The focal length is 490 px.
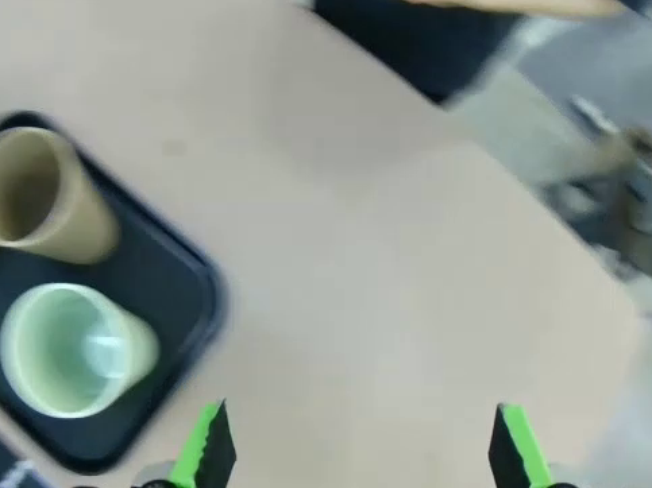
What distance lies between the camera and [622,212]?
114.8cm

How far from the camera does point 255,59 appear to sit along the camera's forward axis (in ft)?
1.68

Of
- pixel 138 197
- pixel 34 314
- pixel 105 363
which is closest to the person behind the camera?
pixel 34 314

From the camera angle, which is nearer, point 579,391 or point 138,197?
point 138,197

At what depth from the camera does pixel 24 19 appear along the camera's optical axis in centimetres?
47.1

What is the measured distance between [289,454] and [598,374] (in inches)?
15.25

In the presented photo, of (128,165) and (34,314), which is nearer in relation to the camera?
(34,314)

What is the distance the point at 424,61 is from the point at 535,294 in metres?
0.40

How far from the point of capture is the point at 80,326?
36.9 cm

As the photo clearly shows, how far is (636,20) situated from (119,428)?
2622mm

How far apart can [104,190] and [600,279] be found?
1.929ft

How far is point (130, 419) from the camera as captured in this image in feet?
1.37

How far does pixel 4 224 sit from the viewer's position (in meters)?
0.32

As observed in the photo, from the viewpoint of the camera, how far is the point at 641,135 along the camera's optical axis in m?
1.26

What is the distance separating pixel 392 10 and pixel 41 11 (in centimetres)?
46.5

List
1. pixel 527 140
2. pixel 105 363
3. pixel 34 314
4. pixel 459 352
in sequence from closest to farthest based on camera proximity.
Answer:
pixel 34 314
pixel 105 363
pixel 459 352
pixel 527 140

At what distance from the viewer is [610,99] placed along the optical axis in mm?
1708

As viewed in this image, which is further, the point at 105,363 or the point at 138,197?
the point at 138,197

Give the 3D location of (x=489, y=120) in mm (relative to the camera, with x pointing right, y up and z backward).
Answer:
(572, 442, -1603)

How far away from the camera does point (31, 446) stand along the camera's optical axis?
1.286 ft

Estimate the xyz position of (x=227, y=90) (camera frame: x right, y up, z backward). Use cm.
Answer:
(-10.7, 16.7, -50.0)

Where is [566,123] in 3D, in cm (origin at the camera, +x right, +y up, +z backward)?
(92.3, 48.0, -167.1)

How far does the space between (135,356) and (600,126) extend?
6.204ft
